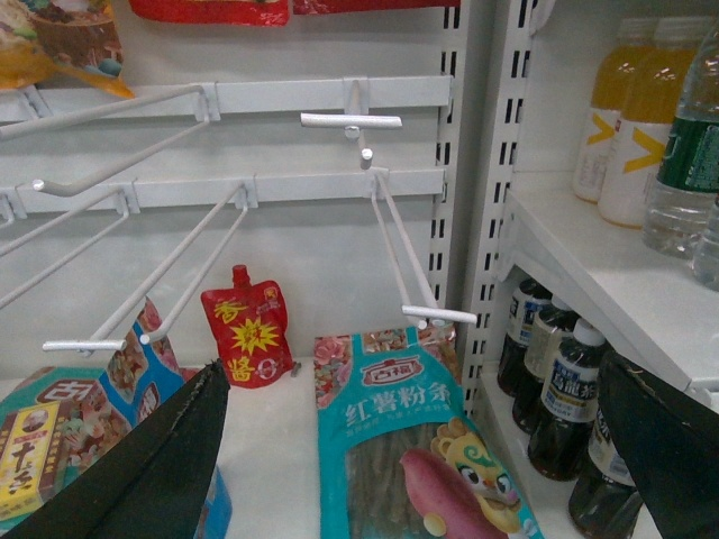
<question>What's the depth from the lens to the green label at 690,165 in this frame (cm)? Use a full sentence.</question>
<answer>Looking through the camera, the green label at 690,165 is about 35.4 cm away.</answer>
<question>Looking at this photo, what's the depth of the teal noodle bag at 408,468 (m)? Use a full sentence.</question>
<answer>The distance between the lens and the teal noodle bag at 408,468 is 0.429 m.</answer>
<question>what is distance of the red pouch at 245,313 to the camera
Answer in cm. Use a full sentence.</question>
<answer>Looking through the camera, the red pouch at 245,313 is about 55.2 cm away.</answer>
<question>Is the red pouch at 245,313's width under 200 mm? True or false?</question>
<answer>True.</answer>
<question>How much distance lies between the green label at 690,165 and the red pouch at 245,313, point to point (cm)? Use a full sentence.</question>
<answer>The 3D distance between the green label at 690,165 and the red pouch at 245,313 comes to 47.0 cm.</answer>
